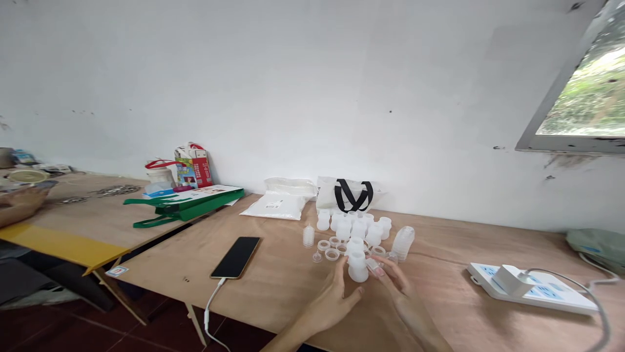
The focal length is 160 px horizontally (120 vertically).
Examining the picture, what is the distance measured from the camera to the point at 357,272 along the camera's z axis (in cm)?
38.2

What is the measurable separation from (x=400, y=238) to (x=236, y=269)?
0.477 m

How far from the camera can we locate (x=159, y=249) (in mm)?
518

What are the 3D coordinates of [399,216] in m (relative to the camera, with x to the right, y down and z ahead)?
(0.396, 0.248, 0.745)

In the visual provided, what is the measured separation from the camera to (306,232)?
0.512 m

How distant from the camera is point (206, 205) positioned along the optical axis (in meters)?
0.732

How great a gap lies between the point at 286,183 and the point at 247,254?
0.470 m

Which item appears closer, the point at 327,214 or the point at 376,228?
the point at 376,228

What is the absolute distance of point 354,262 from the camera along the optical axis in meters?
0.384

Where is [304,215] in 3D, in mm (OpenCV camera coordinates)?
(-56, 234, 729)

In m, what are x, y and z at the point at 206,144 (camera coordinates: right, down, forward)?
(-0.666, -0.260, 0.936)

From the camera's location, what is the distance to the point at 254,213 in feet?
2.318

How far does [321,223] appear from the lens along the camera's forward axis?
61.3 cm

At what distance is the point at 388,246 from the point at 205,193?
2.799 ft

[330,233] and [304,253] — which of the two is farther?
[330,233]

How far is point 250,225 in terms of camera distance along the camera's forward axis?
2.076 ft

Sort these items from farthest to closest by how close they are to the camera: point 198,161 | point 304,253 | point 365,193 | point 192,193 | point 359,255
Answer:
1. point 198,161
2. point 192,193
3. point 365,193
4. point 304,253
5. point 359,255

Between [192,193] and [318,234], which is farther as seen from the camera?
[192,193]

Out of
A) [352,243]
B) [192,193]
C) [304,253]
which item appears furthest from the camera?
[192,193]

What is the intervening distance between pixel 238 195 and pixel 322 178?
1.869 feet

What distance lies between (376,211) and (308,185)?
0.390m

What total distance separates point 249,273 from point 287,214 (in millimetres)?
285

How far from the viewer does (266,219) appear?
0.677m
